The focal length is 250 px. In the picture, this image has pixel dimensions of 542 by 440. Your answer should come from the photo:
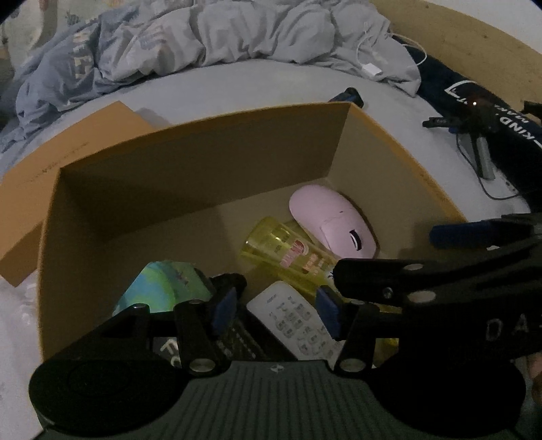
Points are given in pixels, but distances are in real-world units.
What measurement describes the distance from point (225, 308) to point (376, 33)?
42.48 inches

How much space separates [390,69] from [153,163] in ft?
2.715

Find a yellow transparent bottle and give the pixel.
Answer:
(288, 254)

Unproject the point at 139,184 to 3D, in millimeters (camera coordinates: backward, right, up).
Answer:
(-201, -129, 41)

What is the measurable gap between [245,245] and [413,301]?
0.173 meters

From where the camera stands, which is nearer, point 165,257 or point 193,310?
point 193,310

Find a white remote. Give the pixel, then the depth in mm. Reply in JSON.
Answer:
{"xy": [295, 322], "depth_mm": 194}

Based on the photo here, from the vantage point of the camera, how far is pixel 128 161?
6.94 inches

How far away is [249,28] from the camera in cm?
61.7

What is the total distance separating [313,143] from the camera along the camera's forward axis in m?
0.262

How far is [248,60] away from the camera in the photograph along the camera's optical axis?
0.669 m

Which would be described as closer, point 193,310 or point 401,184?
point 193,310

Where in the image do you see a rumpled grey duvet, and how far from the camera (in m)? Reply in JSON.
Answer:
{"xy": [237, 37], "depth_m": 0.618}

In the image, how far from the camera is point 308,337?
0.188m

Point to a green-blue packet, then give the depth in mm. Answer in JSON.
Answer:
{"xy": [163, 284], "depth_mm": 129}

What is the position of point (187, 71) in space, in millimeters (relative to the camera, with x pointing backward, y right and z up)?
(-590, -274, 458)

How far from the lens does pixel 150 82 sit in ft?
1.777

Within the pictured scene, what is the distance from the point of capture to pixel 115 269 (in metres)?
0.211

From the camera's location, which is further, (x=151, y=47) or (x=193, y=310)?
(x=151, y=47)

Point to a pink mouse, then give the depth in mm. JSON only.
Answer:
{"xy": [334, 220], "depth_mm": 246}

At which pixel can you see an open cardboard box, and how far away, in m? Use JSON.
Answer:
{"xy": [203, 159], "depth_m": 0.216}

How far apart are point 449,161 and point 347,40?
0.654 m

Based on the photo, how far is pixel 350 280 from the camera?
10.9 centimetres
